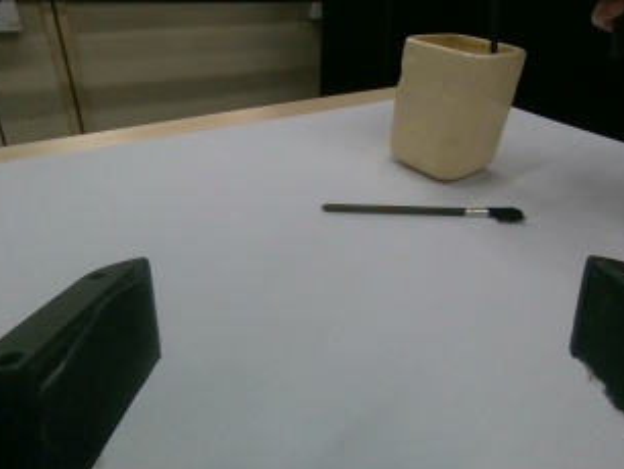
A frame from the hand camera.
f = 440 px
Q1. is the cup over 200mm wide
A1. no

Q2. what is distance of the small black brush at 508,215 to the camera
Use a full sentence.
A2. From the look of it, the small black brush at 508,215 is 348mm from the camera.

